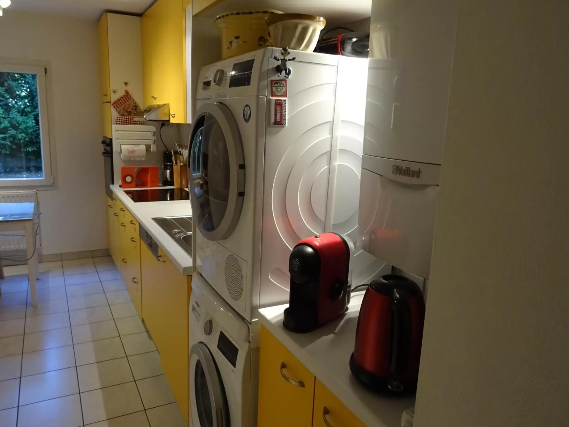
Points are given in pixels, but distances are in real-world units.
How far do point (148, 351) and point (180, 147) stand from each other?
1.90 m

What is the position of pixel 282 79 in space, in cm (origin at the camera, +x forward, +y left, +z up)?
(119, 1, 38)

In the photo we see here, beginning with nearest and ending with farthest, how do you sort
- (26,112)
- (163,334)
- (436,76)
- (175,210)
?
1. (436,76)
2. (163,334)
3. (175,210)
4. (26,112)

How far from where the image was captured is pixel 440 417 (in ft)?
1.91

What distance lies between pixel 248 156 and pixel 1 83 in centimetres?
374

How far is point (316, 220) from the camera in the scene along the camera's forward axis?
1.37 m

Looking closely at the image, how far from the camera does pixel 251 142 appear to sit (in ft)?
4.01

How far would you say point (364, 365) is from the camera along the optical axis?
95 centimetres

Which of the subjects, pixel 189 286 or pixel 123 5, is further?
pixel 123 5

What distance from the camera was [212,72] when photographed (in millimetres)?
1456

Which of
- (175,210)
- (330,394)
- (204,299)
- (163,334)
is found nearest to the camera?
(330,394)

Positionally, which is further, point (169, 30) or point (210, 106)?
point (169, 30)

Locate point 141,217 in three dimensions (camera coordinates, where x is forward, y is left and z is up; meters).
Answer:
(2.54, 0.87, -0.02)

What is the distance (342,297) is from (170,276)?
104cm

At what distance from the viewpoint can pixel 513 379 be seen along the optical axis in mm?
467

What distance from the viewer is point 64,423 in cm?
200

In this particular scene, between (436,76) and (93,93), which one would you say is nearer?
(436,76)

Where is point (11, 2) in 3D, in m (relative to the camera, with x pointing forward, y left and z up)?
(3.36, 2.22, 1.71)

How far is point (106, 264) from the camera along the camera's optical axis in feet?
13.8

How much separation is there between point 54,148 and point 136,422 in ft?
9.94

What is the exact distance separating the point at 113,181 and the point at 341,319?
3028 mm

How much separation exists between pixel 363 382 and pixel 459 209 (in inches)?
22.5

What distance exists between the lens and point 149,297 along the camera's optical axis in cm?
252
